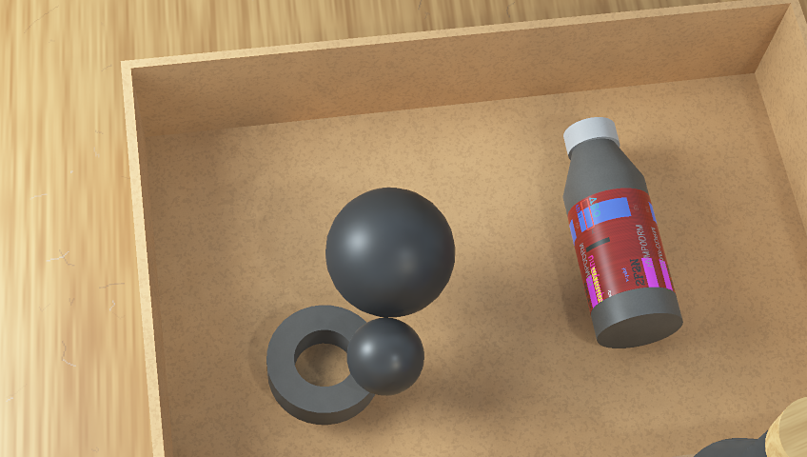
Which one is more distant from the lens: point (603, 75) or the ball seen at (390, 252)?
Point (603, 75)
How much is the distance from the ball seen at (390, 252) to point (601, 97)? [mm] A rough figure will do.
Around 220 millimetres
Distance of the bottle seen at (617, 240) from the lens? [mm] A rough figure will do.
Around 743 millimetres
